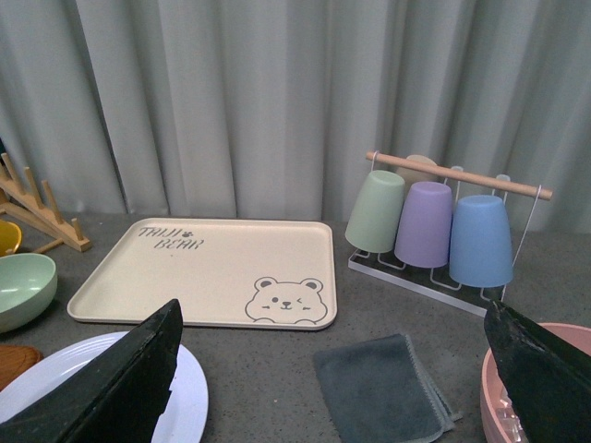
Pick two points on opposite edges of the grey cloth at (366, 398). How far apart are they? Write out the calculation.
Real size ≈ 12.2 cm
Opposite edges: (327, 407), (434, 383)
Apparent size = √((434 - 327)² + (407 - 383)²) = 110 px
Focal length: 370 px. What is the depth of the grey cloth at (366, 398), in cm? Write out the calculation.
Distance from the camera = focal length × real size / apparent size = 370 × 12.2 / 110 = 41.0 cm
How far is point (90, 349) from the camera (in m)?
0.424
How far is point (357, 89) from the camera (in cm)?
62.6
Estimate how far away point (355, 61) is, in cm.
60.8
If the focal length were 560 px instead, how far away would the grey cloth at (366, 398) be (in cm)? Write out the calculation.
Distance from the camera = focal length × real size / apparent size = 560 × 12.2 / 110 = 62.1 cm
